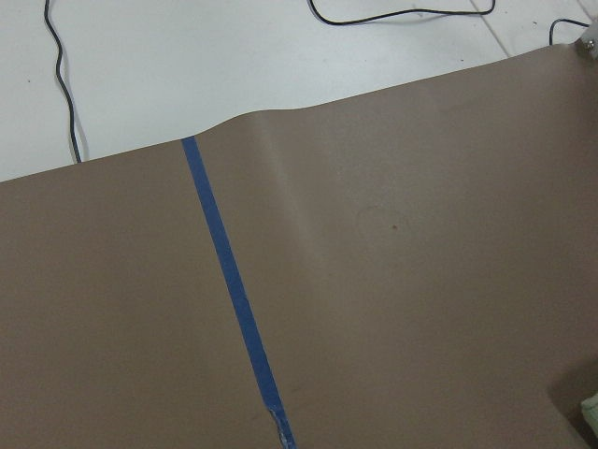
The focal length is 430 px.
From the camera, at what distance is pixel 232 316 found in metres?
0.282

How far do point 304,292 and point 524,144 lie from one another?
22.3cm

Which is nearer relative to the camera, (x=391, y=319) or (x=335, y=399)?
(x=335, y=399)

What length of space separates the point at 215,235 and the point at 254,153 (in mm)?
71

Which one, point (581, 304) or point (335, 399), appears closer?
point (335, 399)

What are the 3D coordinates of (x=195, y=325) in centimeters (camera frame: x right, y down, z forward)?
(-6.6, 6.3, 27.8)

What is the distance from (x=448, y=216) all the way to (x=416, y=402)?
0.134 metres

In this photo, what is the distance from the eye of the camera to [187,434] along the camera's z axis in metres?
0.253

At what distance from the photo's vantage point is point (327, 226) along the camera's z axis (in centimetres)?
31.2

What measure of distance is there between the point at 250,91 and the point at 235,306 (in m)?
0.284

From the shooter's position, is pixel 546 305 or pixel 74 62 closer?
pixel 546 305

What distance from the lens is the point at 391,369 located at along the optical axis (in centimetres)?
27.7

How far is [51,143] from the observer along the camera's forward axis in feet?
1.422

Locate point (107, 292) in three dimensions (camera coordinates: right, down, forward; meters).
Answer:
(-0.124, 0.042, 0.281)

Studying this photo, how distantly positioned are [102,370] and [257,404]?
0.315ft

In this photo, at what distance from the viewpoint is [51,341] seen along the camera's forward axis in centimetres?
26.7

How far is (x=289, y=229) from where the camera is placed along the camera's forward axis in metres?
0.308

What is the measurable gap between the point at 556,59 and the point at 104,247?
0.416 metres

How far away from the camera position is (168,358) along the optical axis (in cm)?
26.9

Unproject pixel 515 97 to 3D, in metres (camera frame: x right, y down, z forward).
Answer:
(0.186, -0.112, 0.375)

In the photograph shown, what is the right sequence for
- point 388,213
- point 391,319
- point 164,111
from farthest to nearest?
point 164,111 → point 388,213 → point 391,319

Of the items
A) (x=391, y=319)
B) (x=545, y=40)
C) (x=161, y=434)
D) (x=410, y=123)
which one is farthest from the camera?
(x=545, y=40)

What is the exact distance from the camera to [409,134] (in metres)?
0.350
